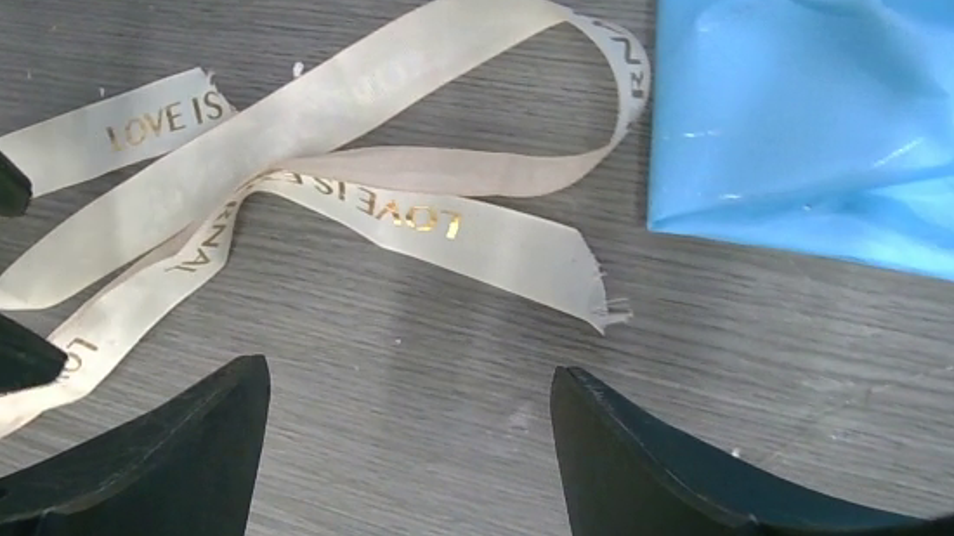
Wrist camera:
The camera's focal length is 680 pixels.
Toward the cream ribbon at pixel (163, 226): must the blue paper at pixel (816, 35) shift left or right in the frame?
left
Is the cream ribbon at pixel (163, 226) farther from or closer to the camera than the blue paper at pixel (816, 35)? State which.
farther
To get to the blue paper at pixel (816, 35), what vertical direction in the photo does the cream ribbon at pixel (163, 226) need to move in?
up
